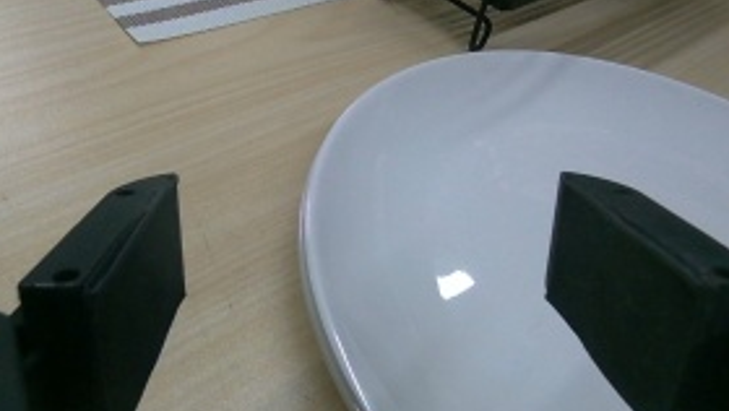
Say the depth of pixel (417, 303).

16.1 cm

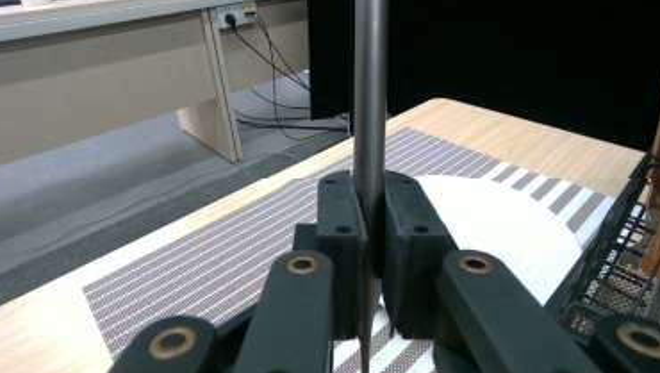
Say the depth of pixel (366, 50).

9.0 cm

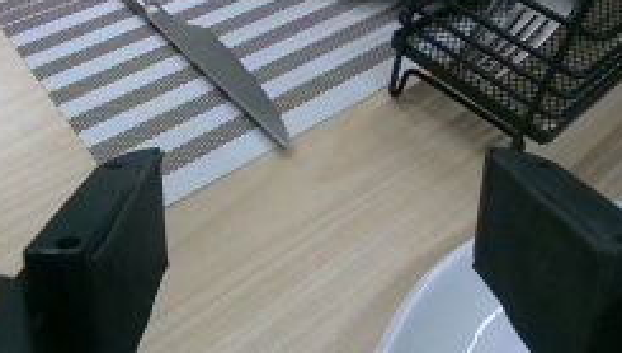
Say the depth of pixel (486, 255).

10.2 cm

